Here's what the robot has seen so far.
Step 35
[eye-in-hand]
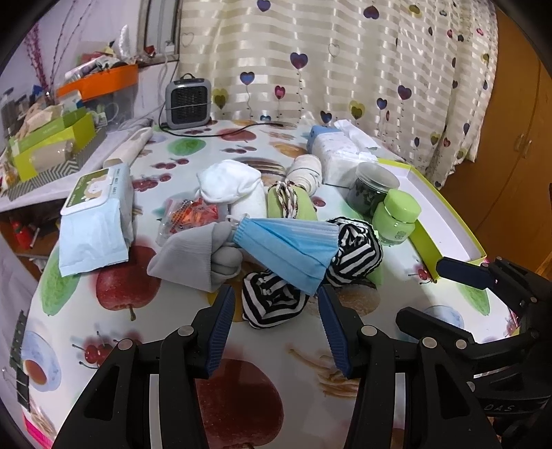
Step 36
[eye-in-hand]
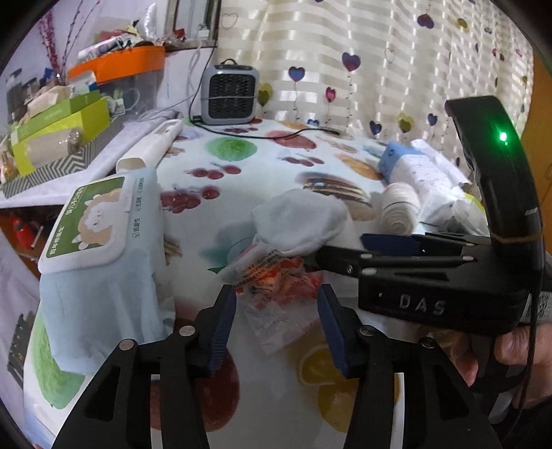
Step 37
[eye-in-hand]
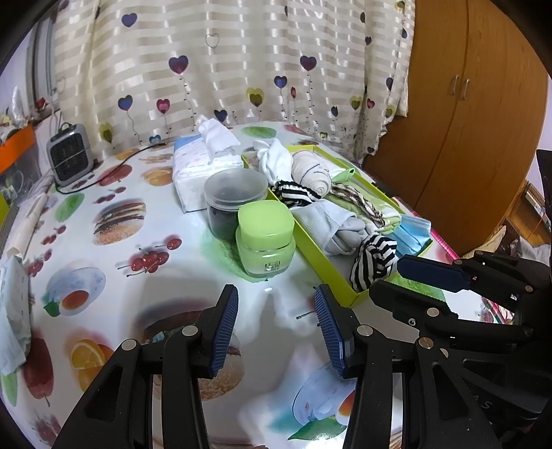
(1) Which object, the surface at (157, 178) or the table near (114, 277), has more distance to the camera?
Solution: The surface at (157, 178).
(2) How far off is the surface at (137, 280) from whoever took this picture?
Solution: ~19.0 centimeters.
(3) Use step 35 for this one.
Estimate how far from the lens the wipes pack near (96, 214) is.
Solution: ~15.2 centimeters.
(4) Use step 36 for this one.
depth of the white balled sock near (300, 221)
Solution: ~14.6 centimeters.
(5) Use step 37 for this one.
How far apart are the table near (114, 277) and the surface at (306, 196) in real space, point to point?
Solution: ~24.4 centimeters.
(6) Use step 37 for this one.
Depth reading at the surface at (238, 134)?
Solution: ~48.7 centimeters.
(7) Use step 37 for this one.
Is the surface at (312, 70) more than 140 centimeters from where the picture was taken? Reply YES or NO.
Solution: NO.
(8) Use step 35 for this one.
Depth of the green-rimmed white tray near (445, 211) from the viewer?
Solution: ~32.6 centimeters.
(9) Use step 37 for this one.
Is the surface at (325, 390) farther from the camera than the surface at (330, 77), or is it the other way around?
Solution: The surface at (330, 77).
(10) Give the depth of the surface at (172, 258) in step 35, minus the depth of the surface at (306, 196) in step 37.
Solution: -8.4 centimeters.
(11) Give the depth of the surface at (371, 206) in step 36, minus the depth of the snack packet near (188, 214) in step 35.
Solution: 4.2 centimeters.
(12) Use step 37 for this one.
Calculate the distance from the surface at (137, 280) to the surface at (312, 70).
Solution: ~84.1 centimeters.
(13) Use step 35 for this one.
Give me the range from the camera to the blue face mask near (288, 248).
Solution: ~15.8 centimeters.
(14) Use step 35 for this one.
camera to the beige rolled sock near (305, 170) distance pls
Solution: ~27.4 centimeters.
